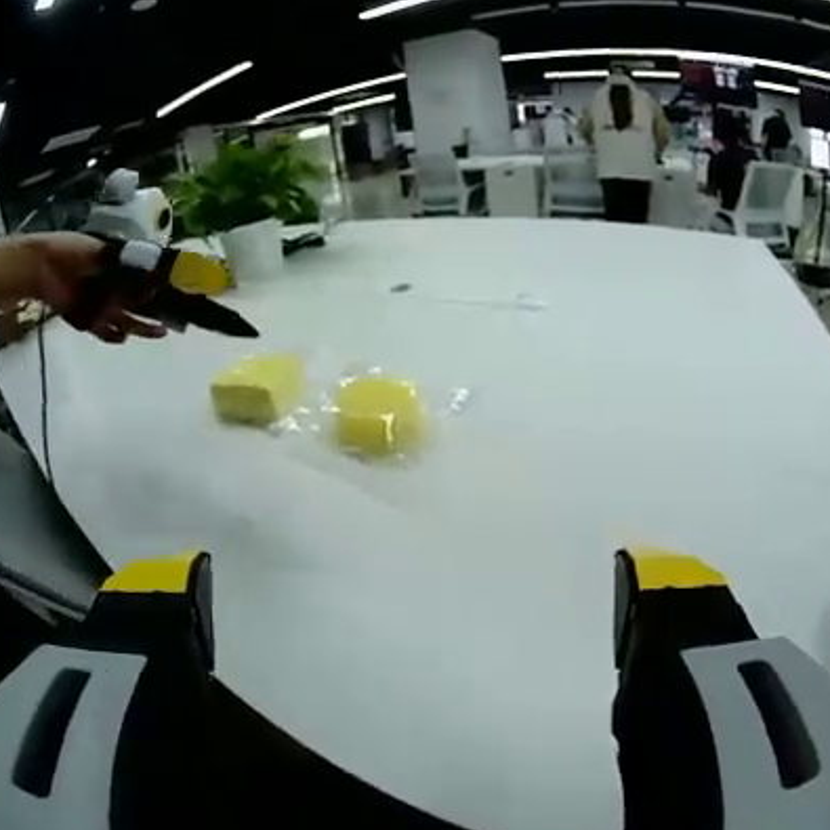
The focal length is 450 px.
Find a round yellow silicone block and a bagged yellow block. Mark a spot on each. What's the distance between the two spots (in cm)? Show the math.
Round yellow silicone block: at (381, 417), depth ~ 36.1 cm
Bagged yellow block: at (261, 389), depth ~ 42.8 cm
Gap in the image plane ~ 12.7 cm
Depth gap = 42.8 - 36.1 = 6.7 cm
Total distance = sqrt(gap in the image plane**2 + depth gap**2) = sqrt(12.7**2 + 6.7**2) = 14.4 cm
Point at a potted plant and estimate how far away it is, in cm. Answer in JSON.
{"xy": [246, 192], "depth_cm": 86.9}
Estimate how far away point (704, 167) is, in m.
2.272
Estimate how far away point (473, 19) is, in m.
4.317
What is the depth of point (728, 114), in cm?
189.1
